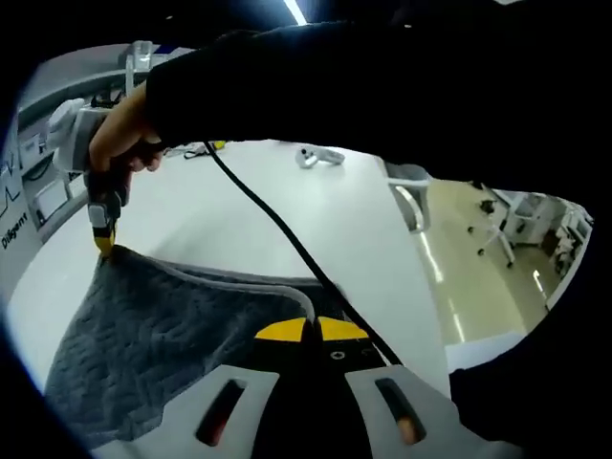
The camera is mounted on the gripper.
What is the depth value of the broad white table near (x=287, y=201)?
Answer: approximately 14.0in
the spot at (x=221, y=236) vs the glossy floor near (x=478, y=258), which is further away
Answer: the glossy floor near (x=478, y=258)
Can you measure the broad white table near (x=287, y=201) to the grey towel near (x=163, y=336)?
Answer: approximately 11.3in
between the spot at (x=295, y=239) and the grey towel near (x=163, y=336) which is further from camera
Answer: the spot at (x=295, y=239)
